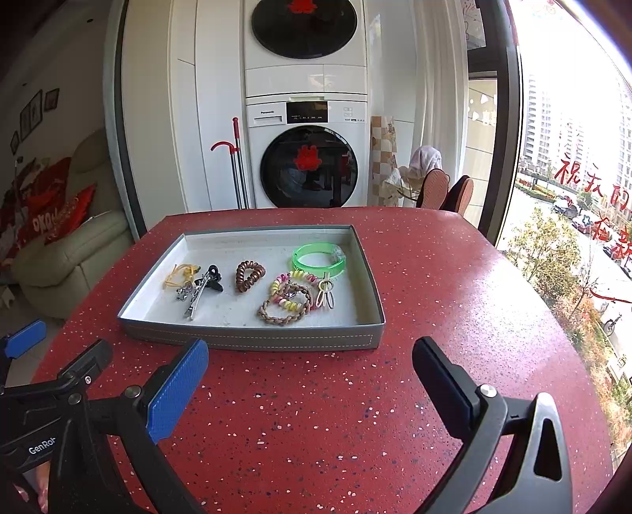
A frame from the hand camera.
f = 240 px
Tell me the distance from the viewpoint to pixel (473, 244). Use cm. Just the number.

39.3

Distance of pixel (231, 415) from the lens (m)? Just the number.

0.172

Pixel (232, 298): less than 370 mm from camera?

Yes.

